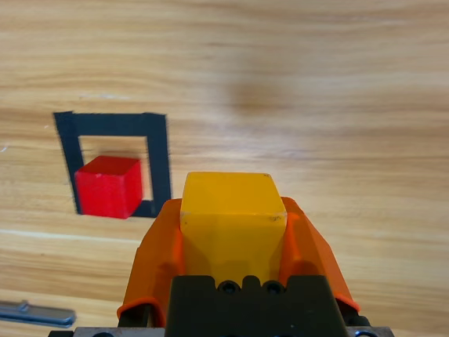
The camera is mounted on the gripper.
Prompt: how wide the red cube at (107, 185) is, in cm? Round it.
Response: 6 centimetres

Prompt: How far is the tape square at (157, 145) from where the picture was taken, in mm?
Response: 266 millimetres

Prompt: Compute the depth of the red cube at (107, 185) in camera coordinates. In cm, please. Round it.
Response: 24 centimetres

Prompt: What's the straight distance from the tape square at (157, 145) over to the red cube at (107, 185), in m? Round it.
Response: 0.05 metres

